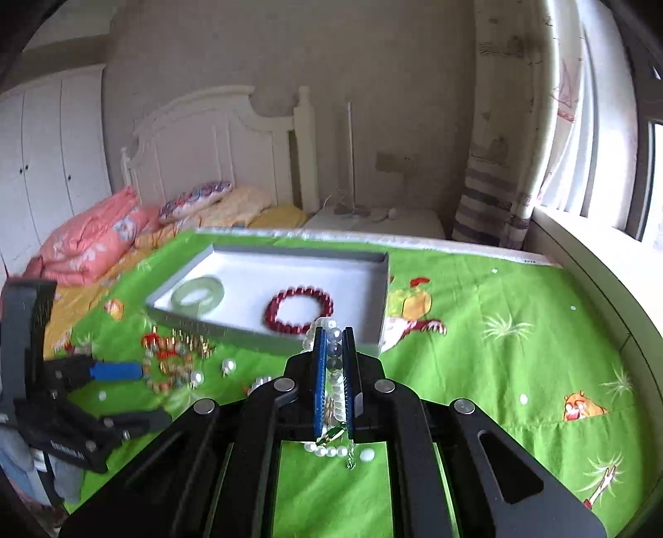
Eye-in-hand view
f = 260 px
Distance, the point at (196, 193) to the point at (122, 193)? [mm] Tell me briefly. Answer: About 508 millimetres.
The point at (273, 122) vs the point at (491, 107): is the first one farther from the camera? Answer: Yes
What distance separates the point at (502, 414) from the camera? [mm] Tell me briefly. Answer: Roughly 153 millimetres.
Depth to the point at (196, 193), please. [mm] Tell me briefly. Answer: Its depth is about 931 millimetres.
What's the spatial distance between the point at (262, 288) and the point at (207, 356)? [mm] Tell me briefly. Answer: About 127 millimetres.
For this photo, is the point at (207, 356) or the point at (122, 193) closer to the camera? Tell me briefly. Answer: Closer: the point at (207, 356)
